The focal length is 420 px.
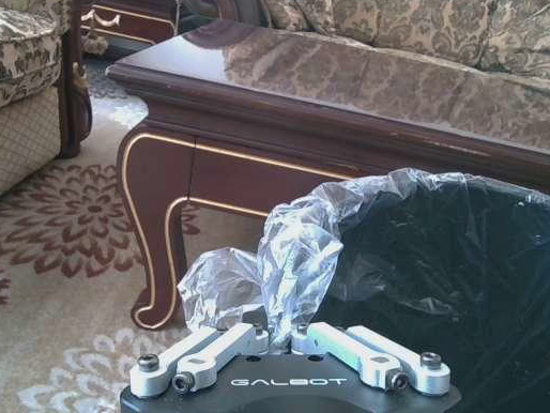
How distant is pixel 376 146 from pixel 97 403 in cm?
58.8

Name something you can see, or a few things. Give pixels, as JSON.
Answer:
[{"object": "bin", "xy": [466, 281]}]

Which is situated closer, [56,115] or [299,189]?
[299,189]

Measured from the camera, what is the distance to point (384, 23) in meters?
1.983

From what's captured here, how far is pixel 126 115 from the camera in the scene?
171.5 cm

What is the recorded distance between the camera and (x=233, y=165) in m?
0.614

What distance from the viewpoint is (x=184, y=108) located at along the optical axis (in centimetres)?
56.4

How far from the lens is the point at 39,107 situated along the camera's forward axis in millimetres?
1055

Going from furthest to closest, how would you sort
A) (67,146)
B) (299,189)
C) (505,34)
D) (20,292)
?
(505,34), (67,146), (20,292), (299,189)

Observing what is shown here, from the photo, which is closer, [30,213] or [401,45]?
[30,213]

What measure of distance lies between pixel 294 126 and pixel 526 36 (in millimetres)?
1809

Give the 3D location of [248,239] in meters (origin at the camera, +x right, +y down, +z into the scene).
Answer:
(-0.071, 0.088, 1.128)

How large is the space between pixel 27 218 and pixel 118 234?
0.232m

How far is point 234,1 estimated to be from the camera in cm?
150.7

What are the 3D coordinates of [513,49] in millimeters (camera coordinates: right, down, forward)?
(1038, -684, 1908)

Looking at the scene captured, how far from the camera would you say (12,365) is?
2.226ft

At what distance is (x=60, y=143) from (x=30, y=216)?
29.3 cm

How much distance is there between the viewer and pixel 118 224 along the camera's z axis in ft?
3.580
